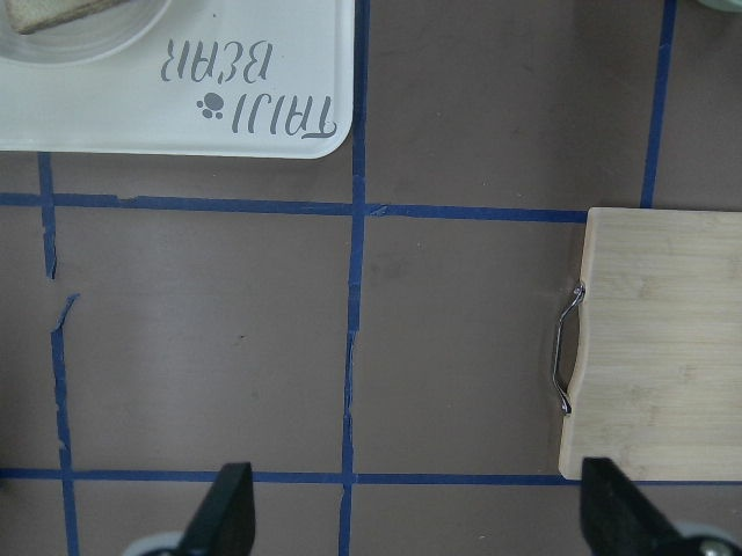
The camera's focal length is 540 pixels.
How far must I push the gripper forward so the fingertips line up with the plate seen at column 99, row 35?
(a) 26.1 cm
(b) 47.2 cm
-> (a)
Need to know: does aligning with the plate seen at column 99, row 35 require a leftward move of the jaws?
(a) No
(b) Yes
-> (b)
